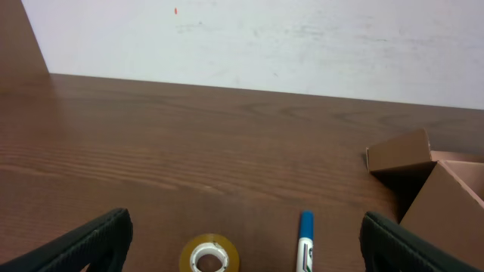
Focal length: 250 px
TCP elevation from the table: 16.0 centimeters
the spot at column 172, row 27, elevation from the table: 13.4 centimeters
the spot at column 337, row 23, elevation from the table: 16.4 centimeters
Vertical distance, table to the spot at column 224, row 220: 0.0 centimeters
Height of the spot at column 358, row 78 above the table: 5.4 centimeters
